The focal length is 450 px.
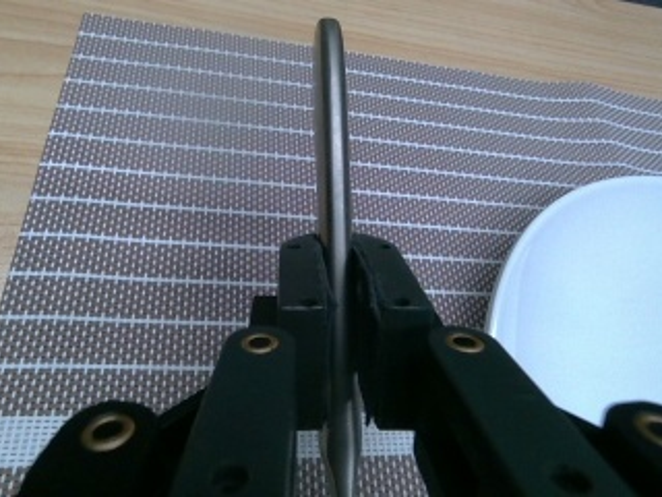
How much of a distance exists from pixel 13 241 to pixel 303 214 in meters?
0.087

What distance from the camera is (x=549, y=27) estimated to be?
0.256 meters

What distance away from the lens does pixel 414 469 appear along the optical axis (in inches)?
4.78

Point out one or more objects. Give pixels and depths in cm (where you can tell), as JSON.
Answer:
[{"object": "thin metal utensil handle", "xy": [329, 133]}, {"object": "white plate", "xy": [615, 280], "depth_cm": 16.9}, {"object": "striped placemat", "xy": [162, 208], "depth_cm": 13.8}]

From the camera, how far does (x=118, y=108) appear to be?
0.498 ft

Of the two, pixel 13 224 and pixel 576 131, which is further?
pixel 576 131

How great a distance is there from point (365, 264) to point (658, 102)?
0.236 metres

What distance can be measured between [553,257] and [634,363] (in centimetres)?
4.3

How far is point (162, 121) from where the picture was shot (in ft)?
0.506

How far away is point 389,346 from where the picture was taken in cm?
7.7

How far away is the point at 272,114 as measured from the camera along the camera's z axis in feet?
0.557

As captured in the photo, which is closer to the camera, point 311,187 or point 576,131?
point 311,187

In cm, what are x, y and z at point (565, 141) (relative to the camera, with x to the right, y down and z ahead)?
(10.4, -4.7, 20.9)

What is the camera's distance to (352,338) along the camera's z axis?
94mm

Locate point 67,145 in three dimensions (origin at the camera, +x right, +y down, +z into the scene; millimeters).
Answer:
(-86, -34, 139)

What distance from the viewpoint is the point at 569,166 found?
7.91 inches

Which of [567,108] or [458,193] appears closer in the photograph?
[458,193]

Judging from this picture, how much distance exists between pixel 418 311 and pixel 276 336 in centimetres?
2.4
